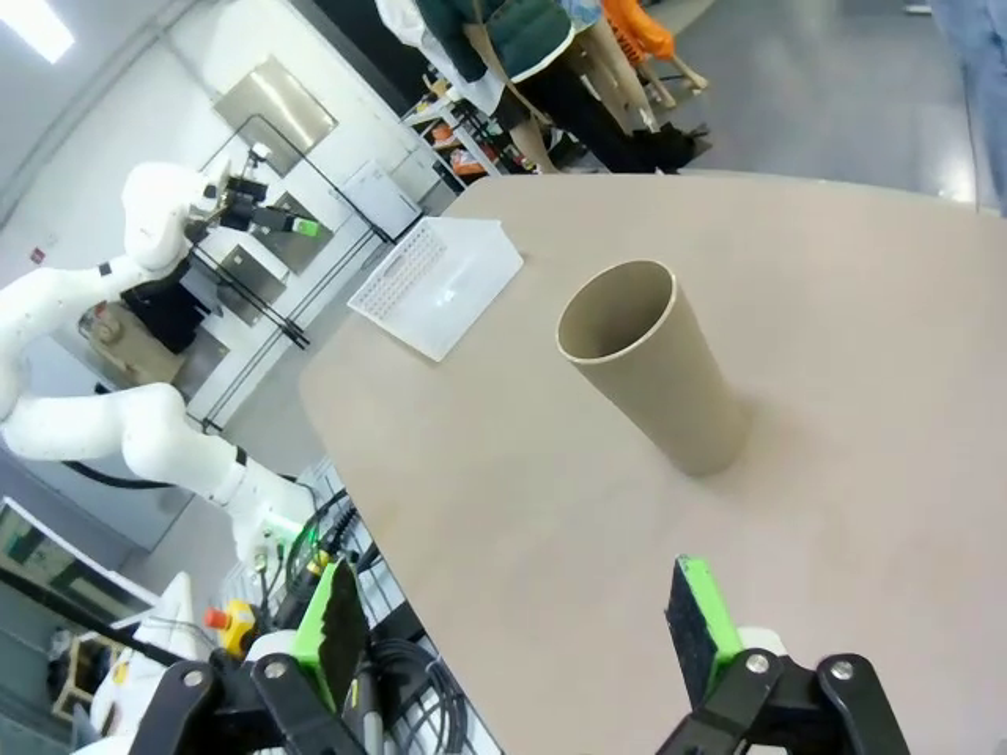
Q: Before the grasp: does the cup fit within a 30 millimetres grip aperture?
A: No
